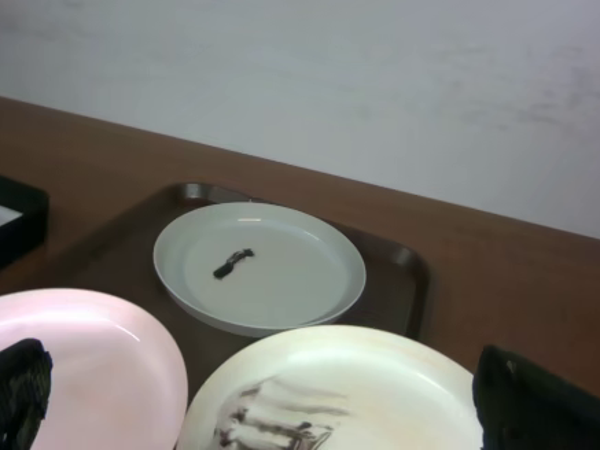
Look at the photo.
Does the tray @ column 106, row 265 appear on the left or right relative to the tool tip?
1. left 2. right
1.
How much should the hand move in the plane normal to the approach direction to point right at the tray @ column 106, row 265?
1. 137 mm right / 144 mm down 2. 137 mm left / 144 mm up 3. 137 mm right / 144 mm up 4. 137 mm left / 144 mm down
4.
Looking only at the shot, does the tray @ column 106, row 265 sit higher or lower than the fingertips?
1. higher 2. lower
1.
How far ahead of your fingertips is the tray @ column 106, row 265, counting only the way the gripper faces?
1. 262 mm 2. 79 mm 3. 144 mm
1.
